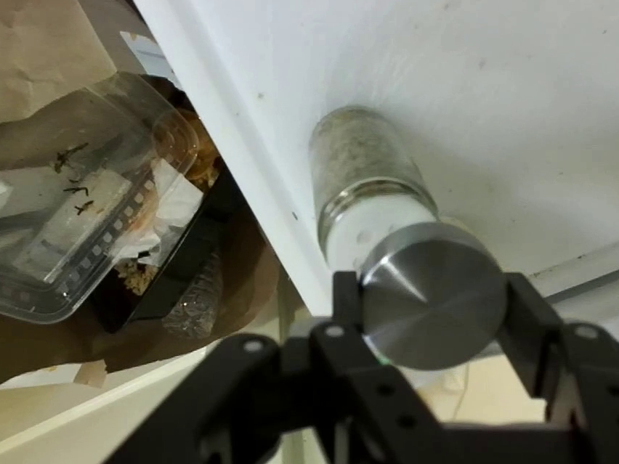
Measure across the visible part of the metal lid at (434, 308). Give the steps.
Real span ~ 4.3 cm
Endpoints: (431, 222), (437, 369)
Span in pixels = sqrt((437 - 431)**2 + (369 - 222)**2) = 147 px
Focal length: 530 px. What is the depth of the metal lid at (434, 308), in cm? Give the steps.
Depth = focal length * real span / span in pixels = 530 * 4.3 / 147 = 15.5 cm
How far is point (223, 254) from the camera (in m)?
0.522
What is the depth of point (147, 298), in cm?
44.4
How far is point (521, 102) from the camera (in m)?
0.247
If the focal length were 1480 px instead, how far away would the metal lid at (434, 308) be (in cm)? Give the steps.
Depth = focal length * real span / span in pixels = 1480 * 4.3 / 147 = 43.3 cm
